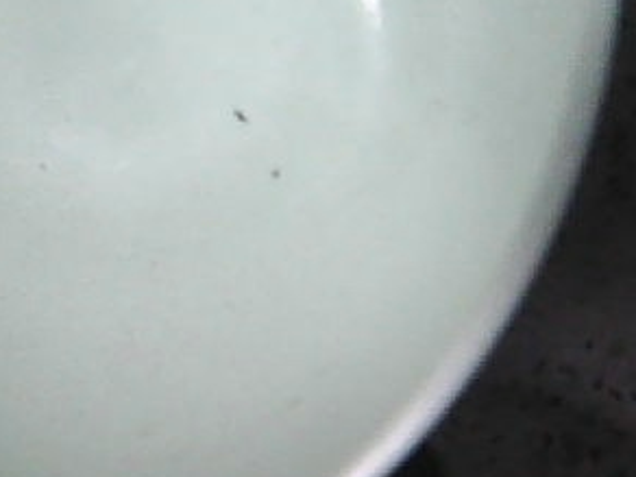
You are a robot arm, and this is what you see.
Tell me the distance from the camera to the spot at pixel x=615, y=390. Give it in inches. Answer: Approximately 6 in.
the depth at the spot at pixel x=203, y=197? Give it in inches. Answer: Approximately 6 in.
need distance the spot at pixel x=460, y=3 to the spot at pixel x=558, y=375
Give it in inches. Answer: Approximately 2 in.
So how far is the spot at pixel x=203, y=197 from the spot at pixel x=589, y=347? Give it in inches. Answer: Approximately 2 in.
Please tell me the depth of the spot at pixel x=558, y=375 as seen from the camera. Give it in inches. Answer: Approximately 6 in.
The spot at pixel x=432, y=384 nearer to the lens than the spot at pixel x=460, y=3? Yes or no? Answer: Yes.
